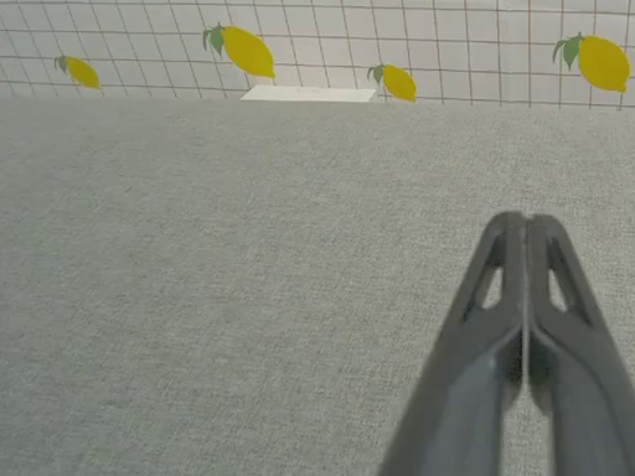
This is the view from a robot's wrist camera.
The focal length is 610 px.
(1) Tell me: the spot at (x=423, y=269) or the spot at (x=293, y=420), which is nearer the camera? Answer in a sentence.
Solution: The spot at (x=293, y=420) is closer to the camera.
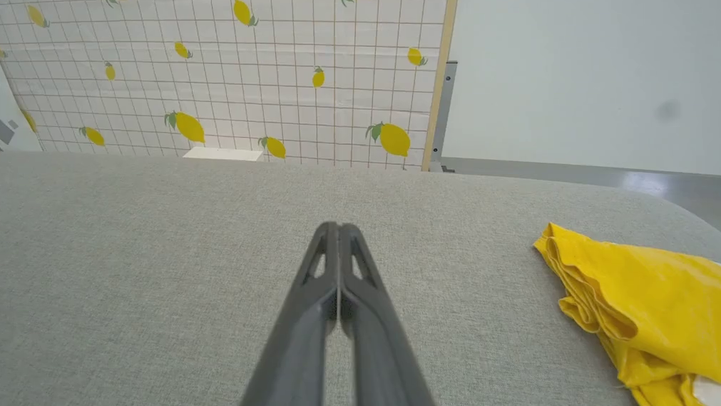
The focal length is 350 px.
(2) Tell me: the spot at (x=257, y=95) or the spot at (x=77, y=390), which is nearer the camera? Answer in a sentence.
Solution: The spot at (x=77, y=390) is closer to the camera.
